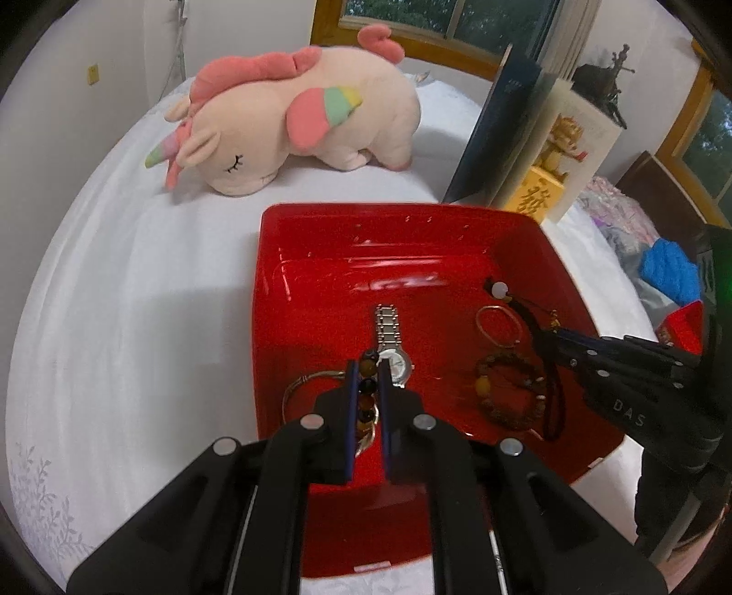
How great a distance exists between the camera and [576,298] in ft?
0.636

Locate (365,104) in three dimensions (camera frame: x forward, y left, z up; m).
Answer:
(0.237, 0.001, 0.201)

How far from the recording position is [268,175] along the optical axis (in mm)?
278

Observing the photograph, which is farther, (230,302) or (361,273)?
(361,273)

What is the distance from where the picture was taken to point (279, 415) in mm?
170

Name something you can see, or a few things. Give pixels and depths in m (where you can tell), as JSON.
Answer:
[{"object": "red tray", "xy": [270, 293]}, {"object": "multicoloured bead bracelet", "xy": [366, 389]}, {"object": "pink plush unicorn", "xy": [293, 124], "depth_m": 0.206}, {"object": "black braided cord bracelet", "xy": [550, 385]}, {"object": "thin ring bangle", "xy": [499, 325]}, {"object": "yellow block", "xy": [538, 192], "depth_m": 0.294}]

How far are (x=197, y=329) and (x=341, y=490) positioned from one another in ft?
0.529

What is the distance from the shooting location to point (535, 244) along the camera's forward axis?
235 mm

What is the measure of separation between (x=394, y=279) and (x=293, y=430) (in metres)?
0.191

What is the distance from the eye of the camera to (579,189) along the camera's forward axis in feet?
0.999

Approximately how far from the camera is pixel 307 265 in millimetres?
244

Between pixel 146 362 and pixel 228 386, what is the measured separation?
8.0 centimetres

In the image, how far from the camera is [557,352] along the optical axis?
0.153 meters

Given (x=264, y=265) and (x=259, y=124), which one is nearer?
(x=264, y=265)

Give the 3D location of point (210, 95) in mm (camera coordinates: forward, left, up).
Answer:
(175, 143, 187)

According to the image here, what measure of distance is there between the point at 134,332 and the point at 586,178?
56.4 cm

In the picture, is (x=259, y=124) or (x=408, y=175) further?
(x=408, y=175)

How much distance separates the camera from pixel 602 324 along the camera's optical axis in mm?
272
